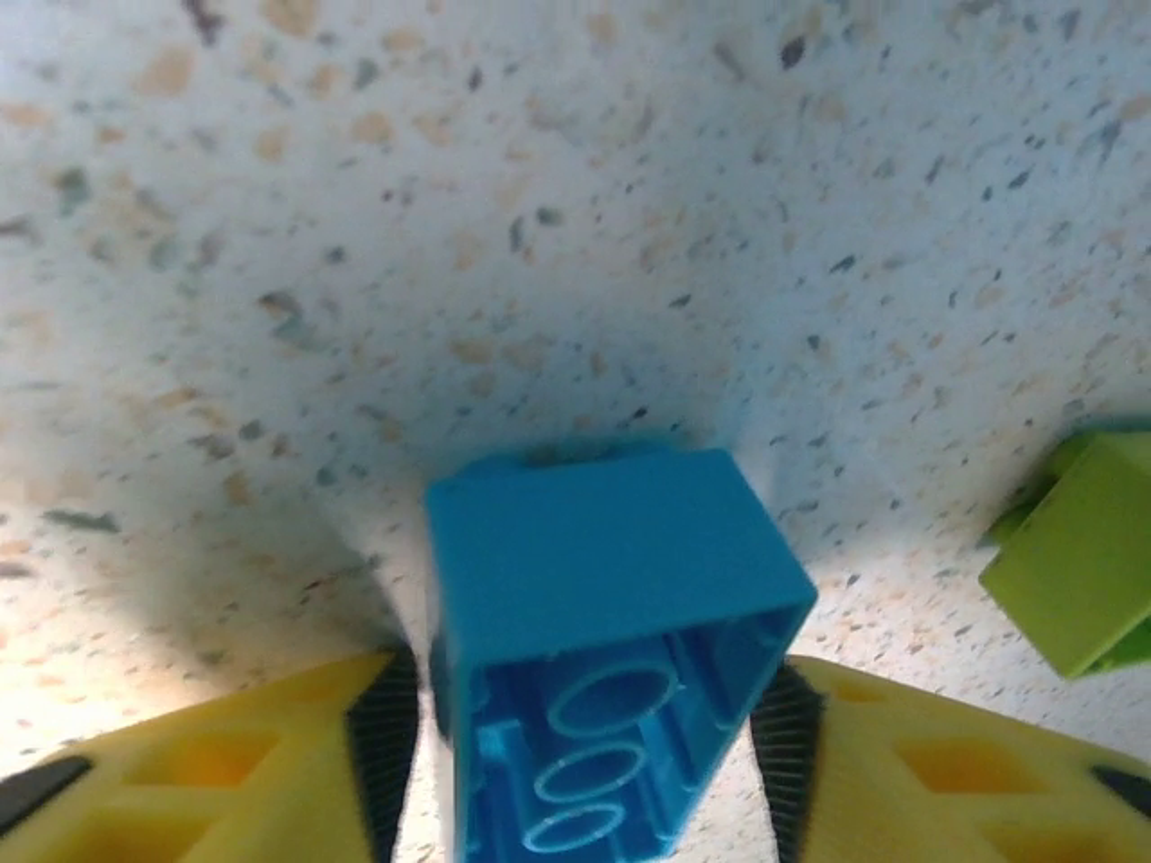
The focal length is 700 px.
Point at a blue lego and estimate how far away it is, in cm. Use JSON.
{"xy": [603, 596], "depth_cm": 6.0}
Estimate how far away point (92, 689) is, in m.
0.08
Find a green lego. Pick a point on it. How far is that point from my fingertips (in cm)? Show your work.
Where the fingertips would meet: at (584, 687), depth ≈ 9.3 cm
Green lego: at (1079, 567), depth ≈ 9.7 cm
Ahead = object depth − fingertip depth = 9.7 − 9.3 = 0.4 cm
Right of the fingertips ≈ 7.0 cm
Down from the fingertips ≈ -1.5 cm
Distance = √(ahead² + right² + down²) = √(0.4² + 7.0² + (-1.5)²) = 7.2 cm
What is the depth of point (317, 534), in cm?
7.2
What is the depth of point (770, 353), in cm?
7.3
